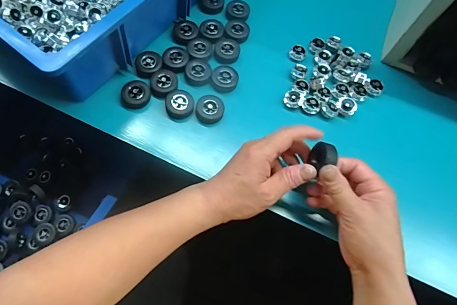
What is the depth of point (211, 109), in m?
0.422
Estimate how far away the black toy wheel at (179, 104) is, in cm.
42.7
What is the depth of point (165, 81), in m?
0.435
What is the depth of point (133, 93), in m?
0.424
